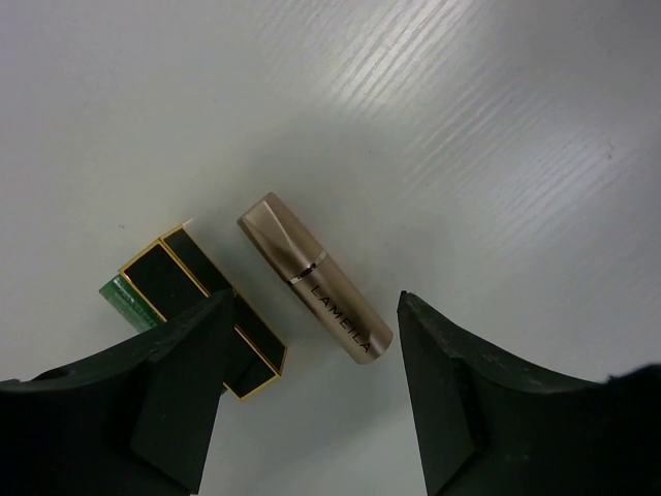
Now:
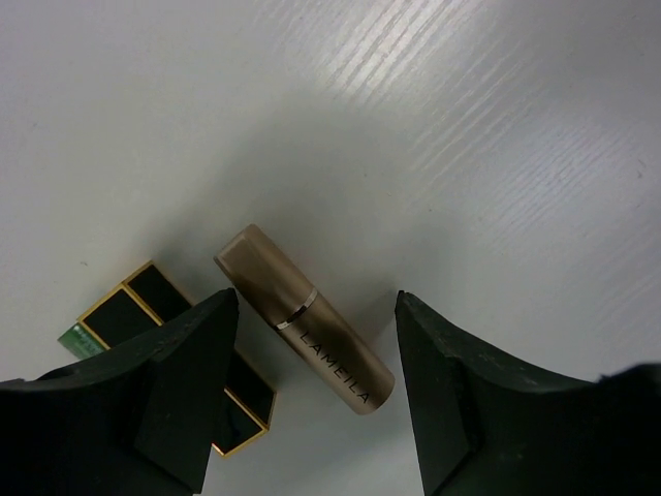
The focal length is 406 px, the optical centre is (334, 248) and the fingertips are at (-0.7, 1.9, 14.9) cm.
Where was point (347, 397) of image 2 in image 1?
[350, 347]
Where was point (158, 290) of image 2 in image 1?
[189, 249]
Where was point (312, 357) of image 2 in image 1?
[321, 309]
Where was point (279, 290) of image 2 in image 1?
[293, 248]
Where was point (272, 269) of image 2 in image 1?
[287, 230]
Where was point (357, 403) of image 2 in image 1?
[359, 353]
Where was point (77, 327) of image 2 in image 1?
[118, 278]
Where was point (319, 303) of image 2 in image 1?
[327, 262]
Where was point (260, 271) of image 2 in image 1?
[277, 231]
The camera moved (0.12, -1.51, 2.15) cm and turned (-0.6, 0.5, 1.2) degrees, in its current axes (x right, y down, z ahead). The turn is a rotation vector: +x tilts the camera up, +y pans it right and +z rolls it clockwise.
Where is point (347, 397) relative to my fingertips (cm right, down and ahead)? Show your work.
In image 1: (350, 347)
Lens distortion: small
Without the rotation = (350, 347) rotated by (0.6, -0.5, -1.2) degrees = (348, 342)
Parallax in y = 342 - 397 = -55 px
Pixels from centre = 342 - 248 = 94 px
Depth = (focal length × move down - pixels from centre × move ahead) / parallax = (406 × (-1.51) - 94 × 2.15) / (-55) = (-613.06 - 202.1) / (-55) = -815.16 / (-55) = 14.8 cm
Right of the camera = (x - centre x) × depth / focal length = (347 - 334) × 14.8 / 406 = 0.5 cm
Down from the camera = (y - centre y) × depth / focal length = (397 - 248) × 14.8 / 406 = 5.4 cm
Offset = (right, down, depth) - fingertips = (0.5, 5.4, 14.8) - (-0.7, 1.9, 14.9) = (1.2, 3.5, -0.1) cm
Between the fingers? no
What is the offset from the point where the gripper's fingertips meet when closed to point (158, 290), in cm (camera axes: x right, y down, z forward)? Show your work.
In image 1: (189, 249)
Lens distortion: small
Without the rotation = (189, 249) rotated by (0.6, -0.5, -1.2) degrees = (185, 248)
Parallax in y = 248 - 290 = -42 px
Pixels from centre = 248 - 248 = 0 px
Depth = (focal length × move down - pixels from centre × move ahead) / parallax = (406 × (-1.51) - 0 × 2.15) / (-42) = (-613.06 - 0) / (-42) = -613.06 / (-42) = 14.6 cm
Right of the camera = (x - centre x) × depth / focal length = (158 - 334) × 14.6 / 406 = -6.3 cm
Down from the camera = (y - centre y) × depth / focal length = (290 - 248) × 14.6 / 406 = 1.5 cm
Offset = (right, down, depth) - fingertips = (-6.3, 1.5, 14.6) - (-0.7, 1.9, 14.9) = (-5.6, -0.4, -0.3) cm
Between the fingers? no
